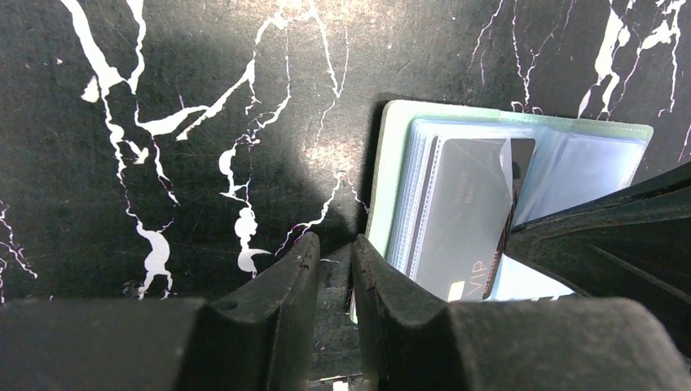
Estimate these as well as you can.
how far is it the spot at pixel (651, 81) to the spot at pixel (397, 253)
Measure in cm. 16.4 cm or so.
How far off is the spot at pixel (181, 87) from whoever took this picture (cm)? The spot at pixel (181, 87) sits about 11.4 cm away.
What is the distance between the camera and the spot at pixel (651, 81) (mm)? It's roughly 180 mm from the lens.
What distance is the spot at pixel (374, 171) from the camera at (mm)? About 144 mm.
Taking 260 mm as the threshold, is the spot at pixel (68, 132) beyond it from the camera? Nope.
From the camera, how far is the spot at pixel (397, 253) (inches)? Maybe 5.9 in.
